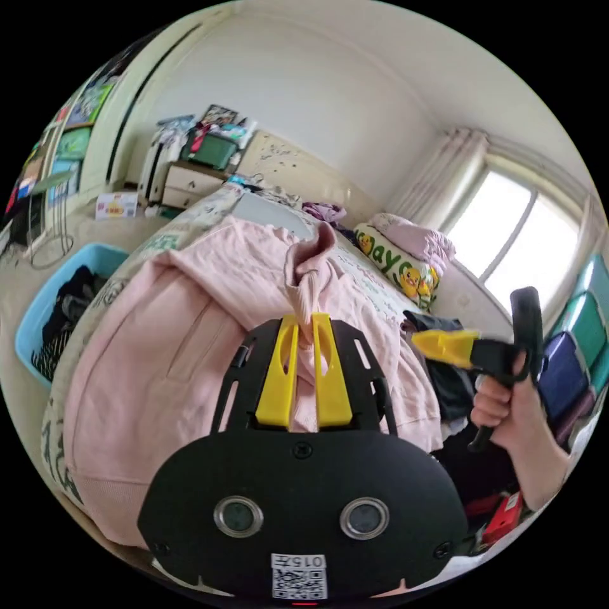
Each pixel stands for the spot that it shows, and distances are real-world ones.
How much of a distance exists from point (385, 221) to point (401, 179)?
133.5 cm

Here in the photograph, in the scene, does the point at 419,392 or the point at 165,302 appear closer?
the point at 165,302

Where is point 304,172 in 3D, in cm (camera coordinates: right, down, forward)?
(-1.4, -165.6, 176.9)

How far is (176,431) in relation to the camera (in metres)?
0.105

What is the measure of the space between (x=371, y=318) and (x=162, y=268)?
533mm

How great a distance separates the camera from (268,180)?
1.699 meters

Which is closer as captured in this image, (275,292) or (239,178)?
(275,292)

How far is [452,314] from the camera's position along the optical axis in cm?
141.9

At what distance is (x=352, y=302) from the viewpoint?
0.533 metres

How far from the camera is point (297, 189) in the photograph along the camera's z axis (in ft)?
6.097

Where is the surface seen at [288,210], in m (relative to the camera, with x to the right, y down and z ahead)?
(-0.151, -0.851, 1.384)

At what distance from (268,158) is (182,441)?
2352 millimetres

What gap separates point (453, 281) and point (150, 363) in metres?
2.185

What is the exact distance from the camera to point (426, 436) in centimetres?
26.7

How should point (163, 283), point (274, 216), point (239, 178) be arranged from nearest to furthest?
point (163, 283), point (274, 216), point (239, 178)

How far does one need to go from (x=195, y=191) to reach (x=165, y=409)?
1.857m

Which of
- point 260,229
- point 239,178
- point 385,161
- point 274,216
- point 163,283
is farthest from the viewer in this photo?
point 385,161

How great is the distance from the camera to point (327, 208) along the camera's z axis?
74.55 inches

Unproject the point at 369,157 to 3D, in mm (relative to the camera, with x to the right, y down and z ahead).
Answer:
(852, -2037, 1771)

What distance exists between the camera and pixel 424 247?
1182 mm

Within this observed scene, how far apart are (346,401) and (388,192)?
3010 millimetres

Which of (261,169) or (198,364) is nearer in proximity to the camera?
(198,364)

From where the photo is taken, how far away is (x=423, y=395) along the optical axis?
13.91 inches
